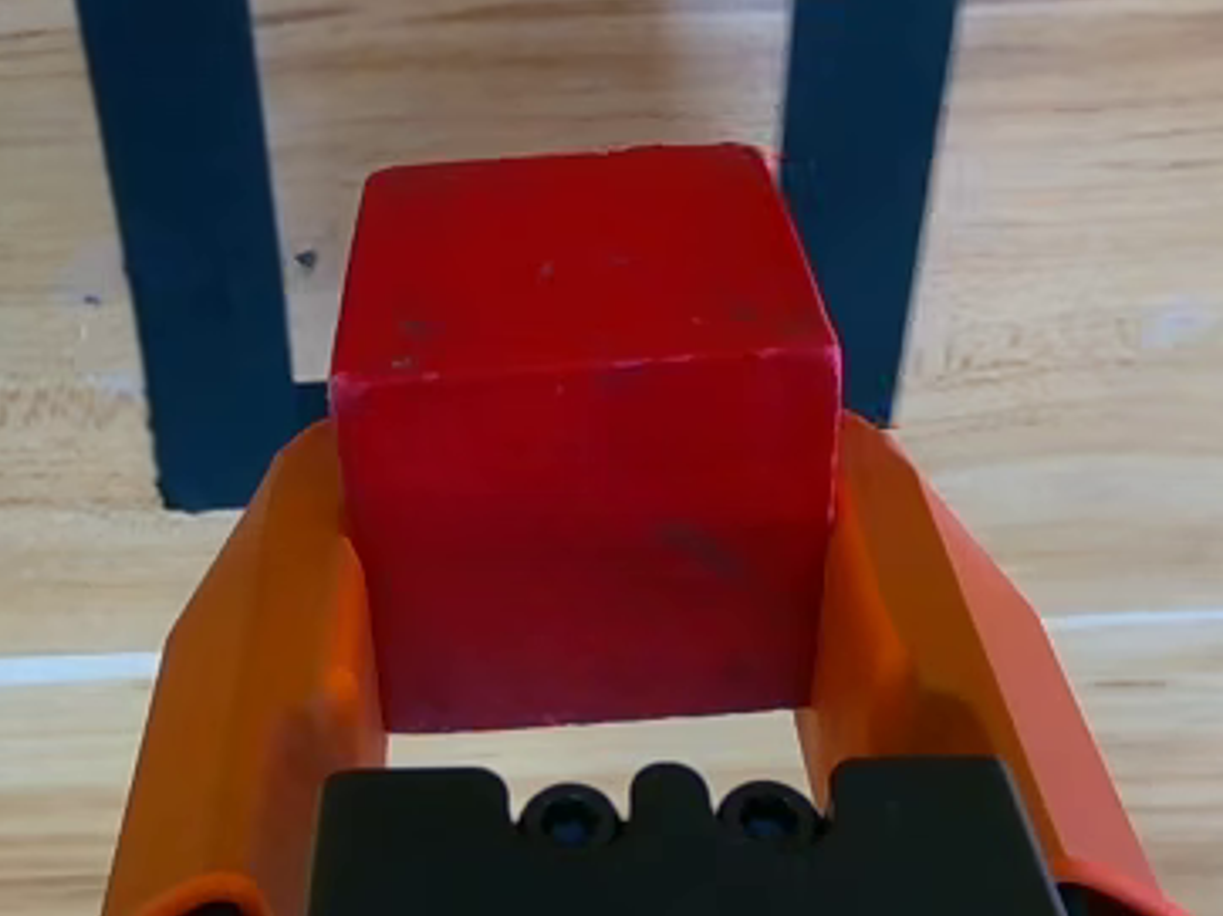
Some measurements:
- the small matte red cube distance to camera: 11.0 cm.
- required jaw opening for the small matte red cube: 4.1 cm.
